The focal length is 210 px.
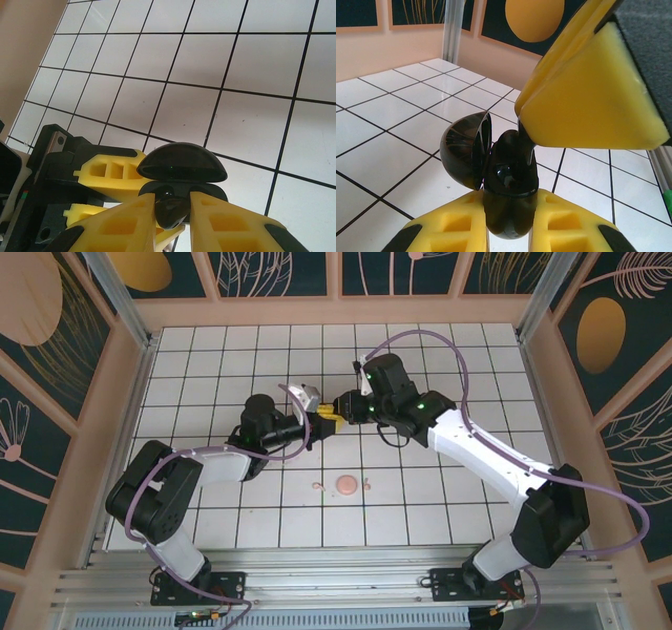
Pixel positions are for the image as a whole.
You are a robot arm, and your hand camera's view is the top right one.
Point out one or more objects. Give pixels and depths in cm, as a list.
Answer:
- lid [465, 152]: 6.9 cm
- case [512, 176]: 7.3 cm

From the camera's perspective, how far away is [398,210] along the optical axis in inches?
9.95

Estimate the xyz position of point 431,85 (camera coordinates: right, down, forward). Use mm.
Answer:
(-188, -108, 542)

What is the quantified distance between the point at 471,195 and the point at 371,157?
0.961 feet

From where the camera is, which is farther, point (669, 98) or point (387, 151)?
point (387, 151)

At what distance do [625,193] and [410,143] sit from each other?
395 mm

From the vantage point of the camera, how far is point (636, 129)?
5.1cm

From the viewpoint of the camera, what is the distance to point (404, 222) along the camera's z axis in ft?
0.798

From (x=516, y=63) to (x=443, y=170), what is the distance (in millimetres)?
484

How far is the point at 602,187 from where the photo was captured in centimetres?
37.5

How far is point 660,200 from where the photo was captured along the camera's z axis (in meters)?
0.383

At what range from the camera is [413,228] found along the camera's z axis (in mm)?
61

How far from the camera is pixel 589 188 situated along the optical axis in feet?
1.200

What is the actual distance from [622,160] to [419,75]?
1.826 feet

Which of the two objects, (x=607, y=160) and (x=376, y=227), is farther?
(x=607, y=160)

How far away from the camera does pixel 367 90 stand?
1.483 feet

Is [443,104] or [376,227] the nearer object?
[376,227]

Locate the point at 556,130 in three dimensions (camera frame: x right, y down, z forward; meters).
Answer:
(0.016, 0.001, 0.064)
